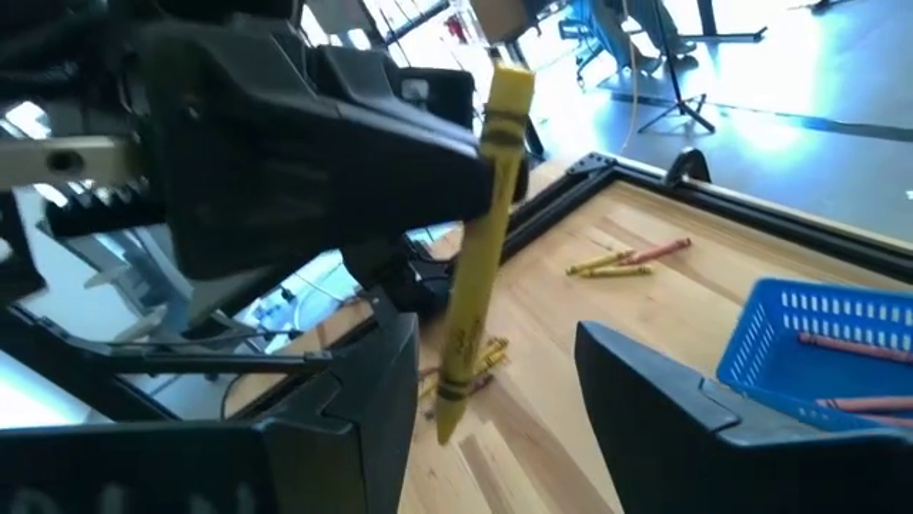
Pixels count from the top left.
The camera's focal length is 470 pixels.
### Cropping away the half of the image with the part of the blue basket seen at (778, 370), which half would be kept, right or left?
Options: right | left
left

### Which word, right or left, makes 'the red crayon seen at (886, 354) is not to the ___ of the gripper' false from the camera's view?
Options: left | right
right

